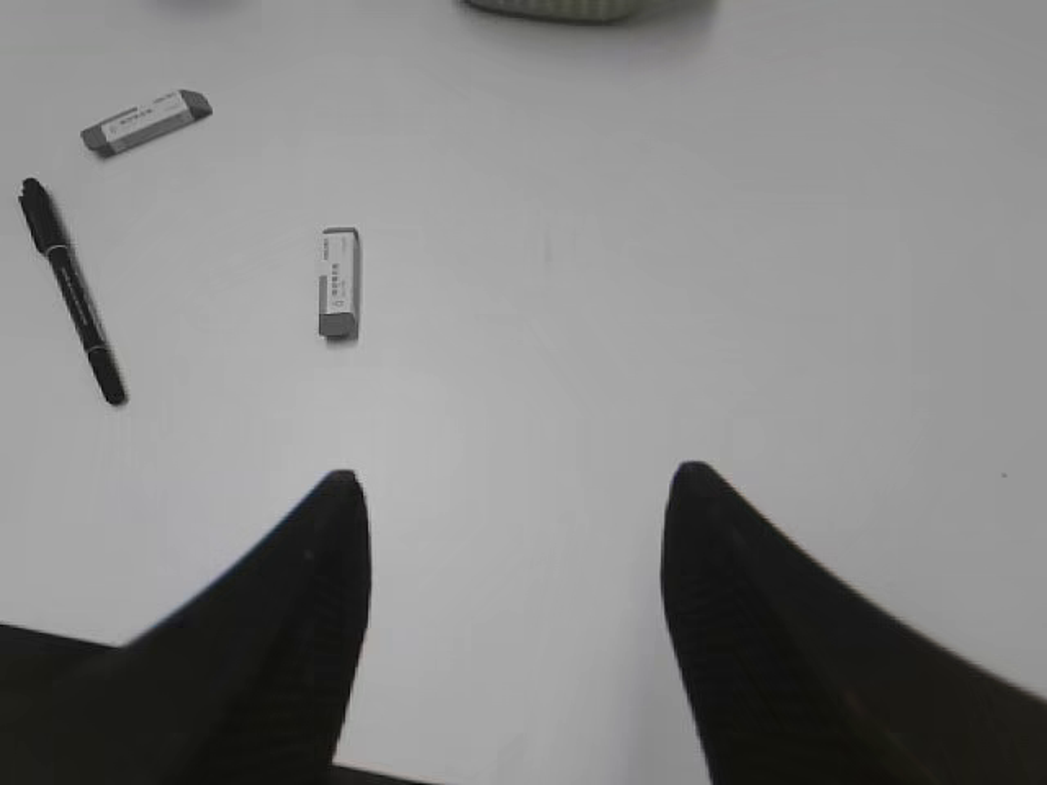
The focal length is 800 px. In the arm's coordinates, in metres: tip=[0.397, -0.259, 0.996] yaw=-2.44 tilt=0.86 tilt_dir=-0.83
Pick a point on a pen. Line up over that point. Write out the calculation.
Pen: at (44, 228)
Where the gripper would land: (535, 655)
Gap right in the picture ≈ -0.232 m
Gap up in the picture ≈ 0.197 m
Picture right, in the arm's axes = (cos(yaw), sin(yaw)) = (cos(-2.44), sin(-2.44)) = (-0.764, -0.645)
Picture up, in the arm's axes = (-sin(yaw), cos(yaw)) = (0.645, -0.764)
Move = gap right × picture right + gap up × picture up = -0.232 × (-0.764, -0.645) + 0.197 × (0.645, -0.764) = (0.304, -0.001) m
Goal = tip + move = (0.397, -0.259) + (0.304, -0.001) = (0.701, -0.260) m
Length of the move = √(0.304² + (-0.001)²) = 0.304 m
Lined up already (within 0.02 m)? 0.304 ≥ 0.02, so no
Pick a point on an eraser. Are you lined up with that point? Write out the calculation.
Eraser: at (175, 110)
Where the gripper would land: (535, 655)
Gap right in the picture ≈ -0.182 m
Gap up in the picture ≈ 0.269 m
Picture right, in the arm's axes = (cos(yaw), sin(yaw)) = (cos(-2.44), sin(-2.44)) = (-0.764, -0.645)
Picture up, in the arm's axes = (-sin(yaw), cos(yaw)) = (0.645, -0.764)
Move = gap right × picture right + gap up × picture up = -0.182 × (-0.764, -0.645) + 0.269 × (0.645, -0.764) = (0.313, -0.088) m
Goal = tip + move = (0.397, -0.259) + (0.313, -0.088) = (0.710, -0.347) m
Length of the move = √(0.313² + (-0.088)²) = 0.325 m
Lined up (within 0.02 m)? 0.325 ≥ 0.02, so no
